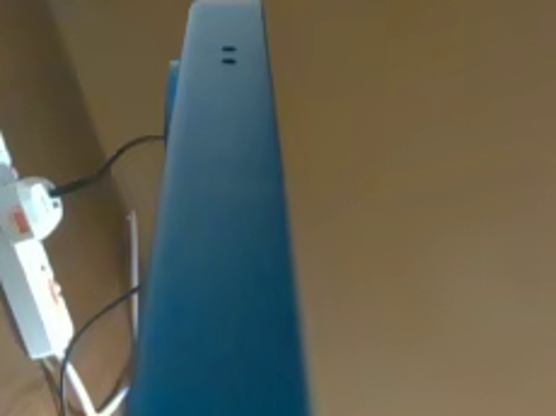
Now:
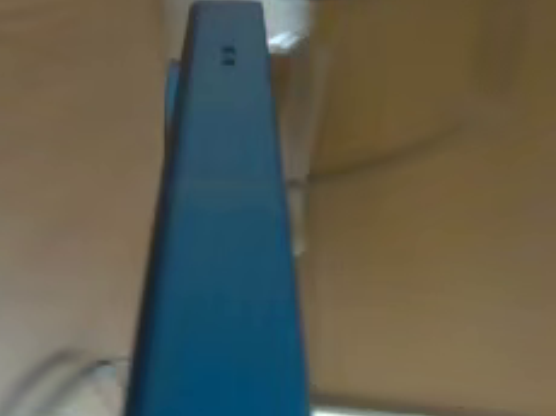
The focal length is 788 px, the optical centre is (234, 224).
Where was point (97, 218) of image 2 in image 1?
out of view
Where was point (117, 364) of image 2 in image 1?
out of view
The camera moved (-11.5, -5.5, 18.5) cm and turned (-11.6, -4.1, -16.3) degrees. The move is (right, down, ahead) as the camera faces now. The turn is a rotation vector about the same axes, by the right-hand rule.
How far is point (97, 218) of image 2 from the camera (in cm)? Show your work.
In image 1: out of view, so can't triangulate
Depth by eye ≈ 33.9 cm
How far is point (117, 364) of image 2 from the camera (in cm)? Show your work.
In image 1: out of view, so can't triangulate
Depth by eye ≈ 36.5 cm
